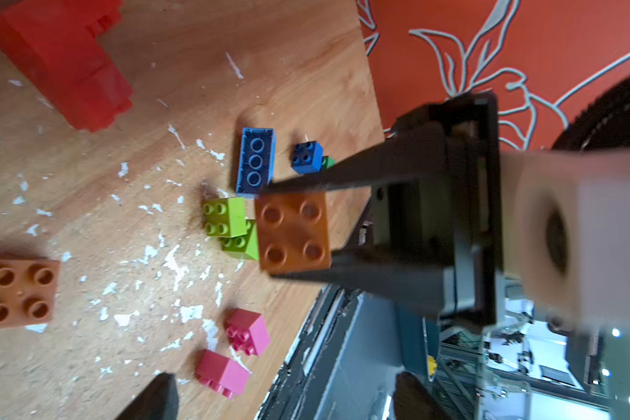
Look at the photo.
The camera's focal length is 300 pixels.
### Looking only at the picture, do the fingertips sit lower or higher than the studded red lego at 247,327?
The fingertips are lower in the picture.

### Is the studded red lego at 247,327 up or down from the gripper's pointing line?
Go down.

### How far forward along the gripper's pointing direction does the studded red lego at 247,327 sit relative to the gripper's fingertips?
It's 14.2 cm.

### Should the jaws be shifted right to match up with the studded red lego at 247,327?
no

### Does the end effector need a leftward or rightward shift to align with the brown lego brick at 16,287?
It's left for the brown lego brick at 16,287.

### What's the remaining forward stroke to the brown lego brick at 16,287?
I'd say 6.0 cm.

